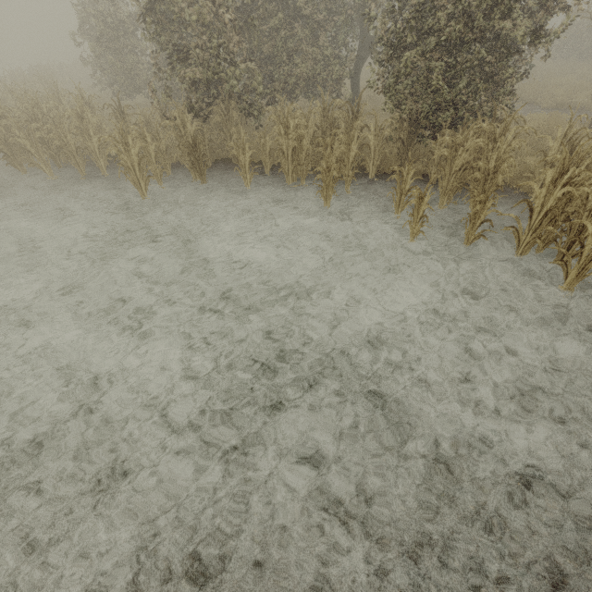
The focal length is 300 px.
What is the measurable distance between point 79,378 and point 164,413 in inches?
58.1

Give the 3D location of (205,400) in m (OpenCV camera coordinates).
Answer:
(-1.16, 1.35, 3.82)

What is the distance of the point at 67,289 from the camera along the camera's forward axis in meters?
5.59

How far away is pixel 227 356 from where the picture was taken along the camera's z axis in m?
4.32

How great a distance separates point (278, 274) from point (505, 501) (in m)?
4.37

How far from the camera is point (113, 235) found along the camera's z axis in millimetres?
6977

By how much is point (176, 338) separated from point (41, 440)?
75.7 inches

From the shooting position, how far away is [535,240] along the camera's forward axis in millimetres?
5066

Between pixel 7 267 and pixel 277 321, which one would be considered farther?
pixel 7 267

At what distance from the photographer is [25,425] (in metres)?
3.67

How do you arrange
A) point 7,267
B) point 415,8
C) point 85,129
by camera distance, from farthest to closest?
point 85,129 > point 415,8 > point 7,267

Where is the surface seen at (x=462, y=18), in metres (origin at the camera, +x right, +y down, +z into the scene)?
(3.52, -5.89, 6.28)

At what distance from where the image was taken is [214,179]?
29.9ft

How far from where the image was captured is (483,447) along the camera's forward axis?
3.25m

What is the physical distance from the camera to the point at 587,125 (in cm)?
1017

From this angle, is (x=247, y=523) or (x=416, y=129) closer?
(x=247, y=523)

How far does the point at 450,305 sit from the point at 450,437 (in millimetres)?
2215

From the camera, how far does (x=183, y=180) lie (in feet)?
30.1

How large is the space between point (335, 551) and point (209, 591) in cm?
112

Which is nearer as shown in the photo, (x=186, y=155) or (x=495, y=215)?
(x=495, y=215)

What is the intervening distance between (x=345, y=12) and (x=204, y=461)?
1510 cm

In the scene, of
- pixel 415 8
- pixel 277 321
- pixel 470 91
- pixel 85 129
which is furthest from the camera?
pixel 85 129

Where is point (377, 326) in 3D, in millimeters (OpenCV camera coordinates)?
(1266, 479, 4578)
